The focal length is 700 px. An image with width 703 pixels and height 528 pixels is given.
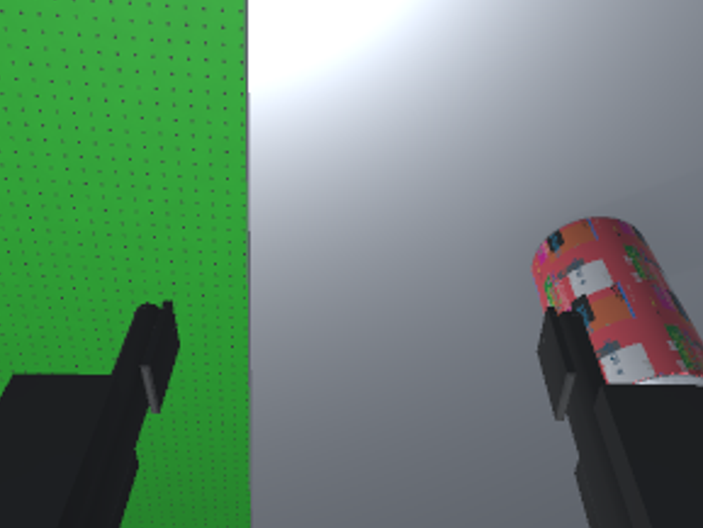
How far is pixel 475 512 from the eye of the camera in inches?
22.57

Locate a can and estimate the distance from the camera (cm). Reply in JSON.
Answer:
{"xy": [626, 307], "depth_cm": 33.1}

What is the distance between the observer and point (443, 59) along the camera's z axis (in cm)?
33.2

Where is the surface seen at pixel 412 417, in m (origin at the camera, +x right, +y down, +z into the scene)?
(0.042, 0.105, 0.501)

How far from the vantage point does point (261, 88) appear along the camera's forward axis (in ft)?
1.121

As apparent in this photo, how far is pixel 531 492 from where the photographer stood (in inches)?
21.92

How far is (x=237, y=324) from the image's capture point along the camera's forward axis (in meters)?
1.729

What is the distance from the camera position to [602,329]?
0.329m

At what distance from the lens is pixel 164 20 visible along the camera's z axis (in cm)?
124.3

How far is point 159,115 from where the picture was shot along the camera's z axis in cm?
136.7
